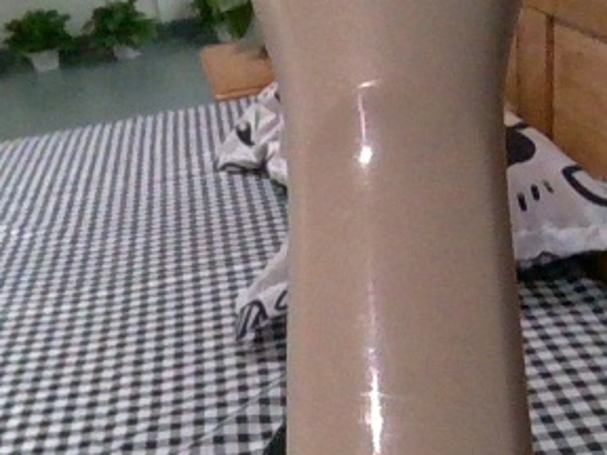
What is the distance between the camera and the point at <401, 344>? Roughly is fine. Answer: About 3 inches
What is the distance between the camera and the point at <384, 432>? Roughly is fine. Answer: About 3 inches
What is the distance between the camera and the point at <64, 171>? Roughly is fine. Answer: About 54 inches
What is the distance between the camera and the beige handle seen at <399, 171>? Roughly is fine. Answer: About 3 inches
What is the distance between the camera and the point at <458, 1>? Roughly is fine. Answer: About 4 inches
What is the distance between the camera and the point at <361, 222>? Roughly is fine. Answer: About 3 inches
